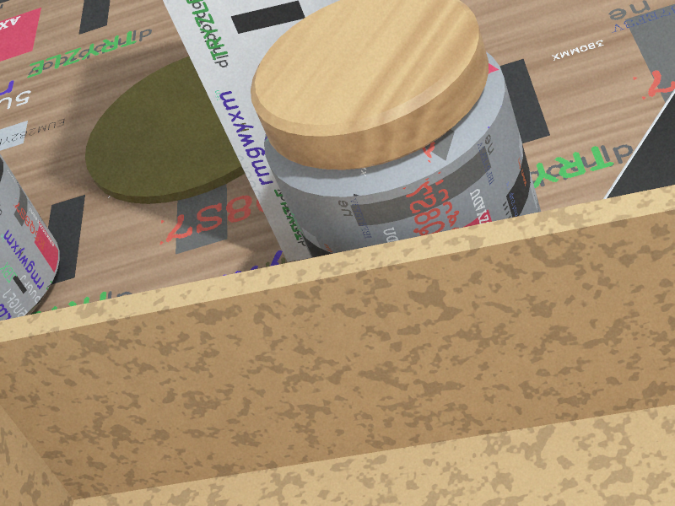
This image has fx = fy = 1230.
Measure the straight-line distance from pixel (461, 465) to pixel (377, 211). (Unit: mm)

82 millimetres

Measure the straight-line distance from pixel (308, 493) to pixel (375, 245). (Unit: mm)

85 millimetres

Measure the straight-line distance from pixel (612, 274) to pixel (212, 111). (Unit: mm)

253 millimetres

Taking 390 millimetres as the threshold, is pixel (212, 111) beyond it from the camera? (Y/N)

Y

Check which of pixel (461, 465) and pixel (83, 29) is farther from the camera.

pixel (83, 29)

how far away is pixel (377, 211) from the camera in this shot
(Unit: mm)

316 millimetres

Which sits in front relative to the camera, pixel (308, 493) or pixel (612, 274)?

pixel (612, 274)

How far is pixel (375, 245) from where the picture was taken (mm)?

317 millimetres

